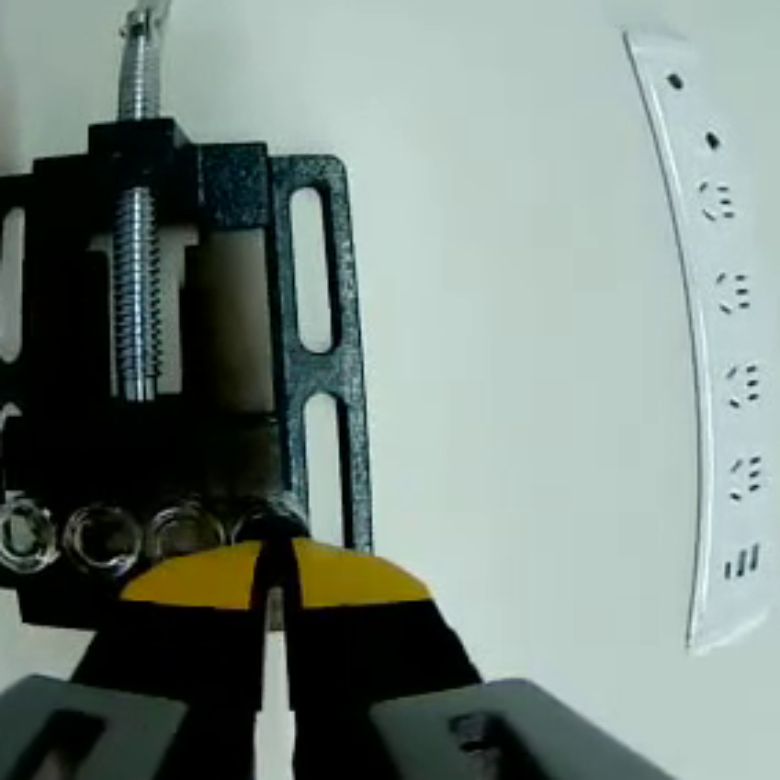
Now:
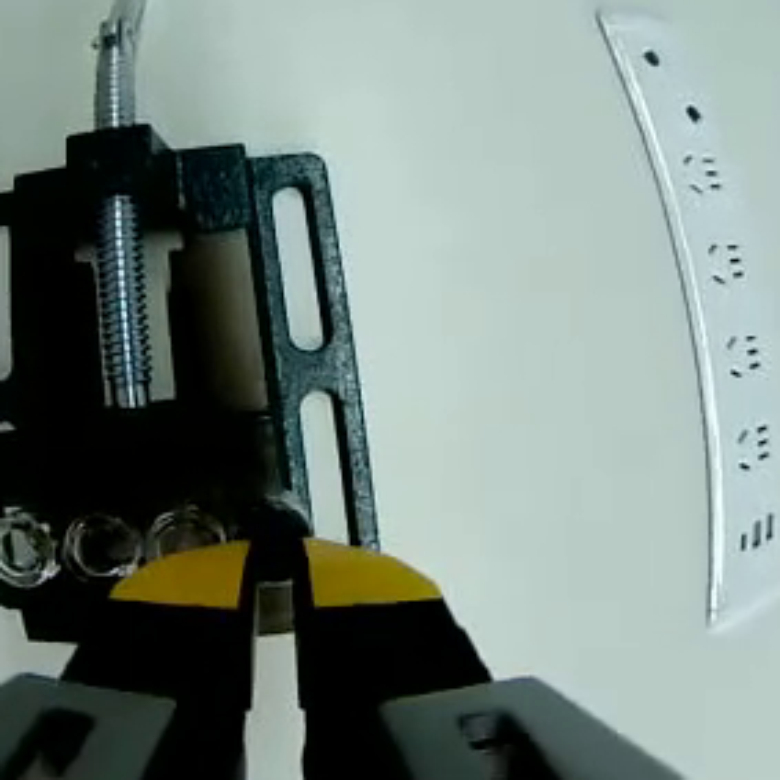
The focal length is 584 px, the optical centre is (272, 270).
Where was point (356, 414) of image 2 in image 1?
[360, 419]
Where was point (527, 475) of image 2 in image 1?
[522, 489]
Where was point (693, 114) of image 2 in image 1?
[712, 141]
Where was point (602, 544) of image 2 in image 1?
[590, 562]
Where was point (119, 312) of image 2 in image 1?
[133, 305]
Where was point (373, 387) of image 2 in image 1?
[376, 393]
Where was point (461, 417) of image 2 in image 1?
[462, 428]
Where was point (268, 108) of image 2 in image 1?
[291, 108]
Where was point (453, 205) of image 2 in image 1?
[468, 217]
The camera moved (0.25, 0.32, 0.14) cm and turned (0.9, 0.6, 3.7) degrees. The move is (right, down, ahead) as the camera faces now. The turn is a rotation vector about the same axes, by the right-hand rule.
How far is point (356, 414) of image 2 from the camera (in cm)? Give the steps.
In image 1: (360, 419)
Lens distortion: small
Without the rotation = (360, 419) rotated by (-0.9, -0.6, -3.7) degrees = (364, 423)
Shift in y = 423 - 414 = 9 px, too small to triangulate
Estimated depth: about 18.7 cm
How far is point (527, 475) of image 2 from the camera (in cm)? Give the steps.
In image 1: (522, 489)
Lens distortion: too large to triangulate
Estimated depth: about 18.6 cm
